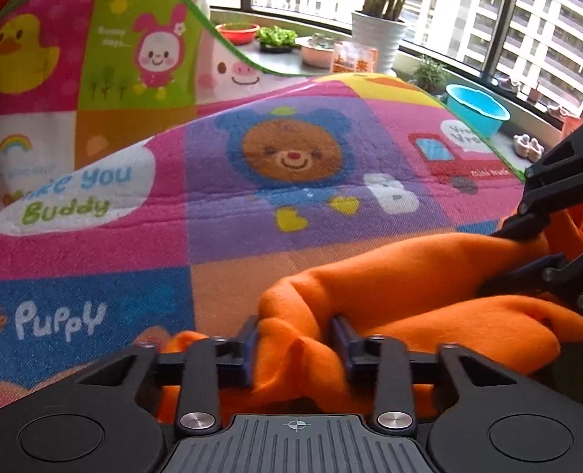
How far from the camera would you say the surface at (398,198) is? In mm, please. Format: JSON
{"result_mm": 237}
Which is more close to camera, the surface at (95,313) or the surface at (49,459)? Format: JSON
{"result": "surface at (49,459)"}
Checking: how far is the surface at (48,322) from my camera right now? In mm, please. Format: JSON
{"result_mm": 152}
